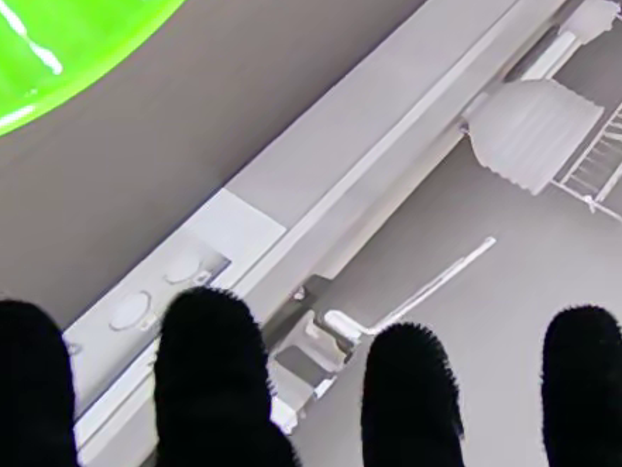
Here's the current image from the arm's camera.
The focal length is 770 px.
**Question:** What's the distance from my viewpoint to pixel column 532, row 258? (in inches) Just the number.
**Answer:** 20.5

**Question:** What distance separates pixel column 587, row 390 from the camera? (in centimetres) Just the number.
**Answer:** 12.4

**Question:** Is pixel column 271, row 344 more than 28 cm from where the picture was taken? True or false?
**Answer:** True

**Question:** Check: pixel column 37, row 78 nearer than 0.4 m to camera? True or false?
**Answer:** True

